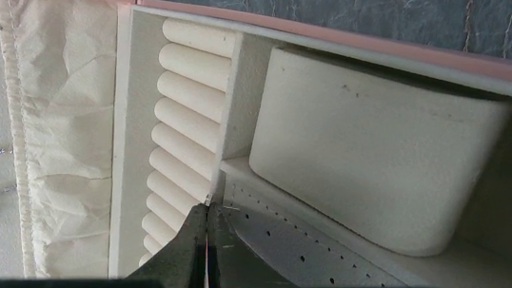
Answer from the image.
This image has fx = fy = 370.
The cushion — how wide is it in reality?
42 mm
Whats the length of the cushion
66 mm
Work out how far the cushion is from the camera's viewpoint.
101 mm
